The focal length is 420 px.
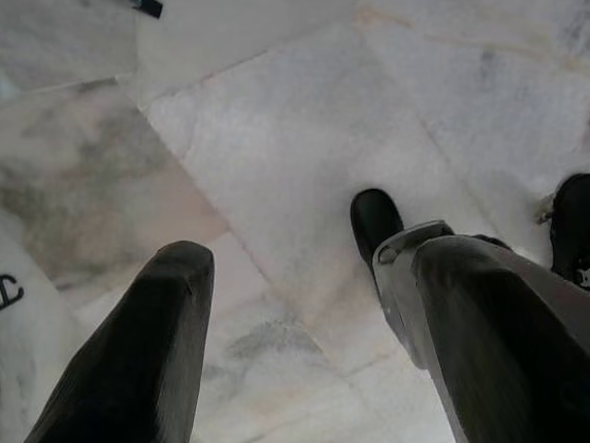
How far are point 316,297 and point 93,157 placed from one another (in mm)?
409

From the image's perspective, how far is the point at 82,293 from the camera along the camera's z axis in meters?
0.68

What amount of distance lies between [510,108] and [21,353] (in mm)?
875

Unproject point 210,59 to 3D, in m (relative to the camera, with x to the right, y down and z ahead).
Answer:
(-0.122, -0.235, 0.608)

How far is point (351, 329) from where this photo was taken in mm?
651

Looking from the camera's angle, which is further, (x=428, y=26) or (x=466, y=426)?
(x=428, y=26)

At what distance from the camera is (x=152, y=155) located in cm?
63.4

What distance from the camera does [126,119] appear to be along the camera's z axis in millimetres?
629

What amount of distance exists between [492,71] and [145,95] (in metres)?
0.50

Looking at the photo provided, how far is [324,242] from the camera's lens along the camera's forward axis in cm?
63.6

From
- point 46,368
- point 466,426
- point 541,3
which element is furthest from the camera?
point 46,368

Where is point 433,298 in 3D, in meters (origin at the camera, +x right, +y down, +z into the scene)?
(0.029, 0.016, 0.087)

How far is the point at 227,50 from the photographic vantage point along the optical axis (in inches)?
23.84

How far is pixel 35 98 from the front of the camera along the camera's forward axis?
0.64 meters

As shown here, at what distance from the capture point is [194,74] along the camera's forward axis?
2.011 ft

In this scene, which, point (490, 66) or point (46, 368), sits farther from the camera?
point (46, 368)

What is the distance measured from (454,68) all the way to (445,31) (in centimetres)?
5.2

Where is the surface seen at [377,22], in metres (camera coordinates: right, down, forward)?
(0.115, -0.279, 0.591)

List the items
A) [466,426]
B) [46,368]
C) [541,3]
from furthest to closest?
1. [46,368]
2. [541,3]
3. [466,426]

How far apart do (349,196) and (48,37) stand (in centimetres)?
50.8

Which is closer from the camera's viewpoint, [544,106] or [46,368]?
[544,106]

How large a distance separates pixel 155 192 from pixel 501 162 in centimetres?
51.5

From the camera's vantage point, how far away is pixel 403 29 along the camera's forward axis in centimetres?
59.0
